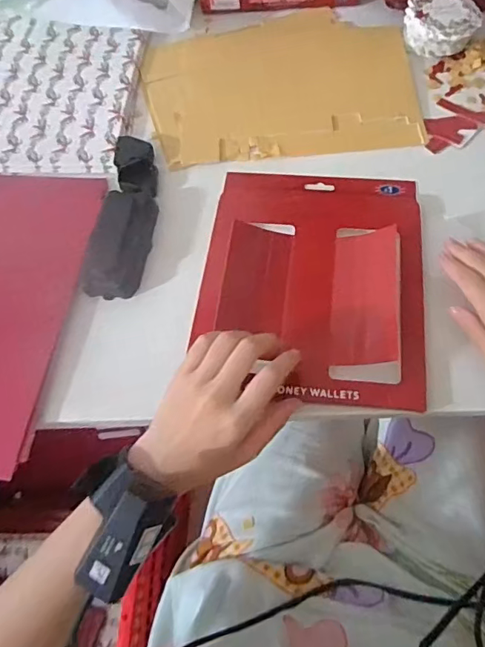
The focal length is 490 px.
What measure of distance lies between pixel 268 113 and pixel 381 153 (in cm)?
13.2

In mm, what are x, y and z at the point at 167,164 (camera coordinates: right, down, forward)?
(-75, -169, 517)

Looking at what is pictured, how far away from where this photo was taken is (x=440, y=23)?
0.481m

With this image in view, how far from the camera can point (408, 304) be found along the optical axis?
40.6cm

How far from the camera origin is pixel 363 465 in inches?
20.76

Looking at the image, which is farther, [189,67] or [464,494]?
[189,67]

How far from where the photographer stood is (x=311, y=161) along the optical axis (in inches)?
19.62

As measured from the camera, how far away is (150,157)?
51.9 cm

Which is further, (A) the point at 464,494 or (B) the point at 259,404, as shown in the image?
(A) the point at 464,494

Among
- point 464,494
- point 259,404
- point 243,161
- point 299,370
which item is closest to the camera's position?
point 259,404

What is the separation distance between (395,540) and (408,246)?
284 millimetres

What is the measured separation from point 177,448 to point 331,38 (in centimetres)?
49.5

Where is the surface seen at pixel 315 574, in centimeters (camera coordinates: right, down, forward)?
(7.1, 22.8, 45.9)

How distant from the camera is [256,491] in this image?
497mm

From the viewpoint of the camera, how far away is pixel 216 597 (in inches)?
18.50

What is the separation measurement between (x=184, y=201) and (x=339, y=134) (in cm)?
18.0

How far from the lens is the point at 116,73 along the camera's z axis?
0.565 meters

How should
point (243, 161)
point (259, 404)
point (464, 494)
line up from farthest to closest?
point (243, 161) → point (464, 494) → point (259, 404)

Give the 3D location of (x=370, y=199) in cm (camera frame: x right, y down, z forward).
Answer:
(12.9, -12.4, 46.4)

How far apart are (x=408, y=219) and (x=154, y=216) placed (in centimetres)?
24.7

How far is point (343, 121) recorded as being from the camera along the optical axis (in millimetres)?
508

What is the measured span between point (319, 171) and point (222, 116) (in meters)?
0.128

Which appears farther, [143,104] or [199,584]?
[143,104]
